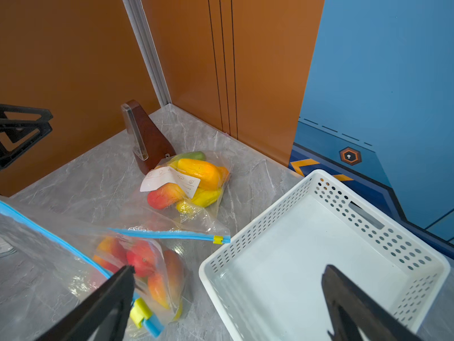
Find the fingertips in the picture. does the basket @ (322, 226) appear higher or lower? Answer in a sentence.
In the picture, the basket @ (322, 226) appears higher than the fingertips.
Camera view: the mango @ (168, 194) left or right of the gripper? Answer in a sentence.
For alignment with the mango @ (168, 194), the direction of travel is left.
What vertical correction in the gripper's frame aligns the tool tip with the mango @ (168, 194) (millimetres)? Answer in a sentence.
The TCP, moving up or down in the gripper's frame to center on the mango @ (168, 194), needs to go 168 millimetres down.
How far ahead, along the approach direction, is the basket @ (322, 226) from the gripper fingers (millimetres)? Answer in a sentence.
Looking down the gripper's axis, the fingertips are behind the basket @ (322, 226) by 280 millimetres.
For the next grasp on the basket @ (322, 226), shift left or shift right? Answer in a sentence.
To grasp the basket @ (322, 226), the jaws have to slide right.
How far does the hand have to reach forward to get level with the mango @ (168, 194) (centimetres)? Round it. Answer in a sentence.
The axial distance from the jaws to the mango @ (168, 194) is 31 centimetres.
